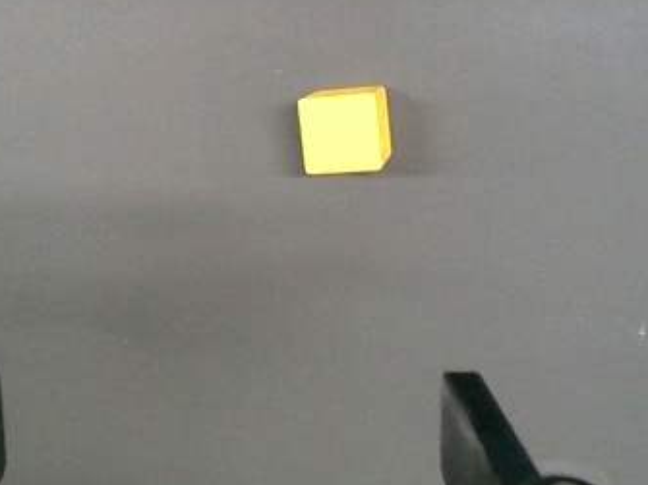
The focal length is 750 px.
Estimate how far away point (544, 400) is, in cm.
52.7
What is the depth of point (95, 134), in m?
0.557
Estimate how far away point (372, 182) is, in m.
0.526
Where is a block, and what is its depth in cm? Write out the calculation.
Pixel: (343, 122)
Opposite edges: (342, 90), (348, 173)
Size in the image = √((348 - 342)² + (173 - 90)²) = 83 px
Actual size ≈ 5.3 cm
Distance from the camera = focal length × actual size / size in the image = 750 × 5.3 / 83 = 47.9 cm
